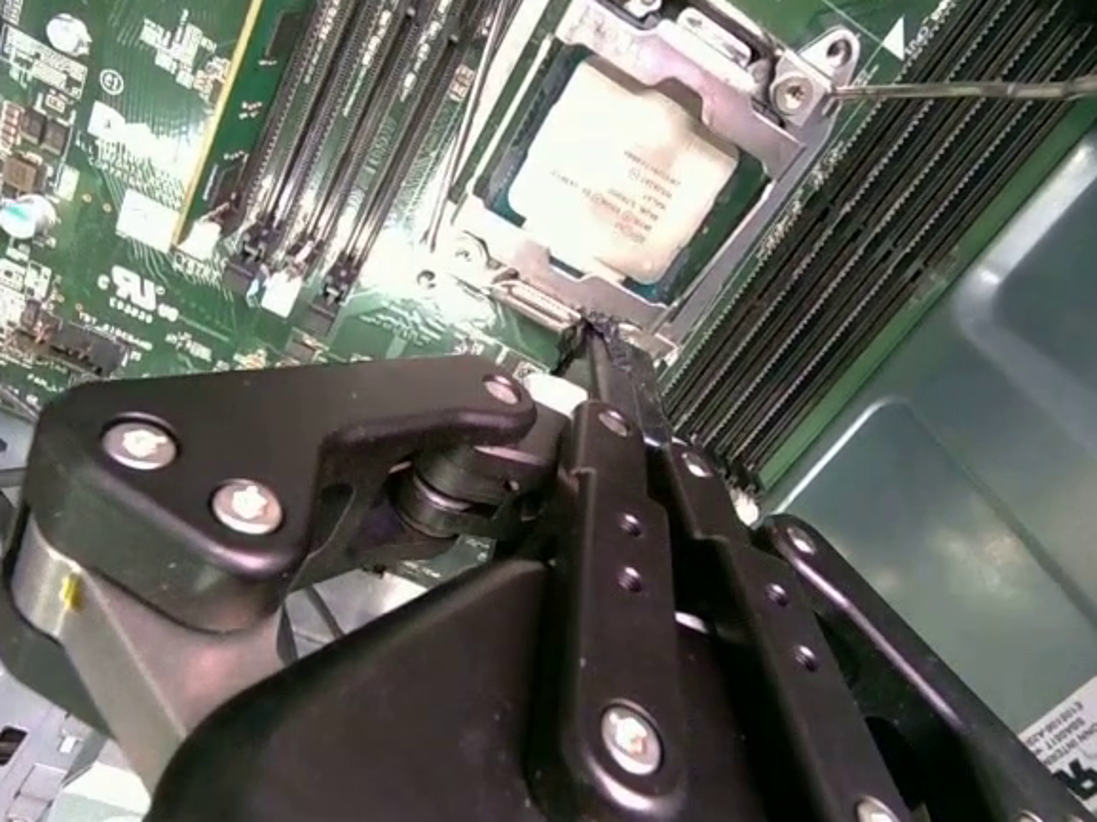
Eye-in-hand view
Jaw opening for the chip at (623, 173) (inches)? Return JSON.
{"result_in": 1.7}
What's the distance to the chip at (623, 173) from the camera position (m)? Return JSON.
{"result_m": 0.174}
